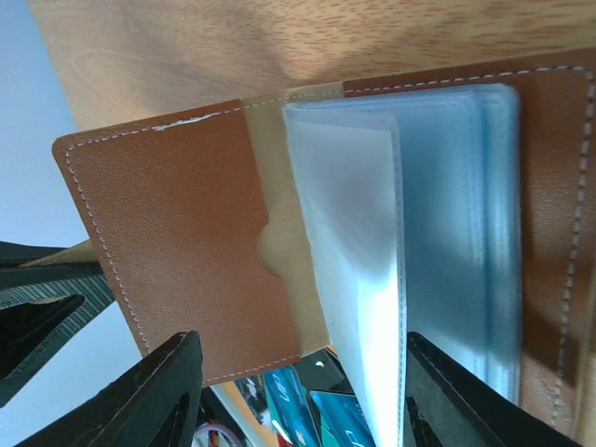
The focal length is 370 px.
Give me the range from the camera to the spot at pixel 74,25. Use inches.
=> 11.4 in
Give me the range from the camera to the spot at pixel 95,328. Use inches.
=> 27.4 in
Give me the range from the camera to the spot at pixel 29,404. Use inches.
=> 25.9 in
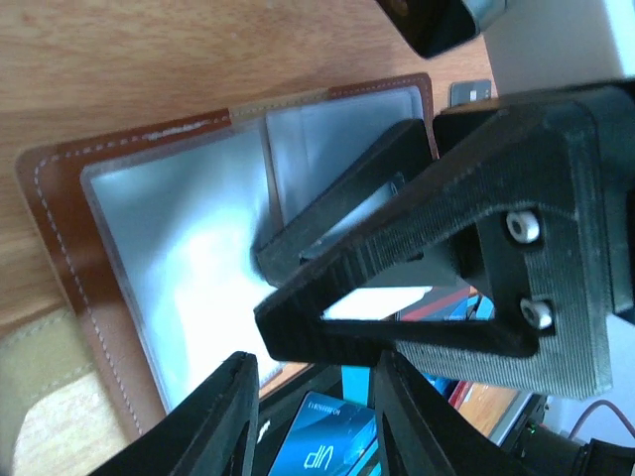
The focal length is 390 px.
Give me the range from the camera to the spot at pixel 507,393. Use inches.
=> 17.3 in
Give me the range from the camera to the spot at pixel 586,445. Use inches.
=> 18.0 in
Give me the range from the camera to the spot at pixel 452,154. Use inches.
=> 3.4 in
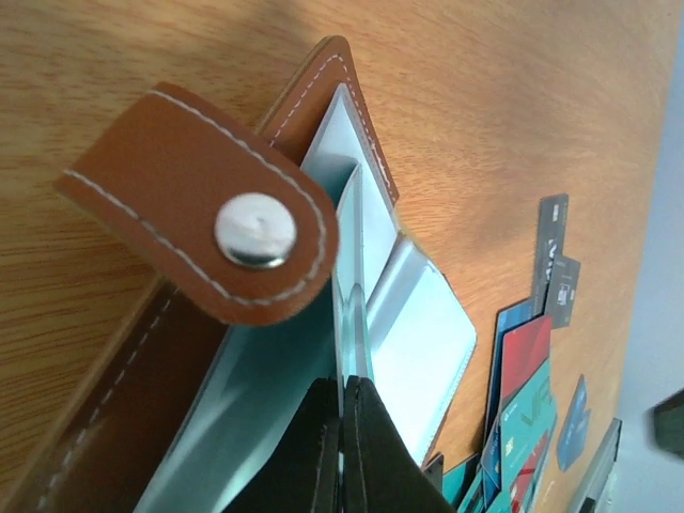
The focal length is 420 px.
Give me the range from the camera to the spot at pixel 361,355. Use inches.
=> 4.4 in
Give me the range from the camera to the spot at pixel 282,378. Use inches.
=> 4.1 in
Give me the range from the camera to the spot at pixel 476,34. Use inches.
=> 6.6 in
